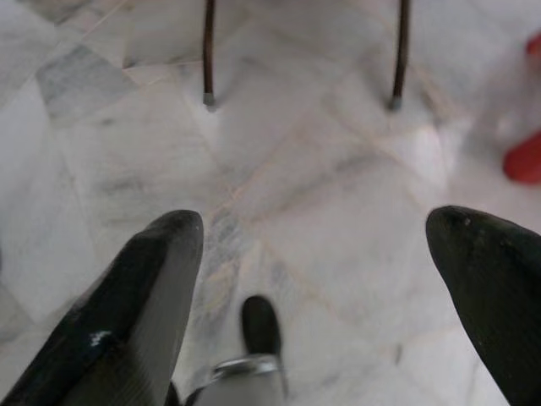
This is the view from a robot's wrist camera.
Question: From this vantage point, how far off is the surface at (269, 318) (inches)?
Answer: Approximately 25 in

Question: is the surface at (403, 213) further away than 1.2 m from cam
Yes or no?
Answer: No

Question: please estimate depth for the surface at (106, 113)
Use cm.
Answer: Approximately 83 cm

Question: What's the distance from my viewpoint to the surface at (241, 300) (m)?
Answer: Approximately 0.66 m

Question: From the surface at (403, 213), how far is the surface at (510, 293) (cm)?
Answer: Approximately 64 cm

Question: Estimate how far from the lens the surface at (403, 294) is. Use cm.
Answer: Approximately 63 cm

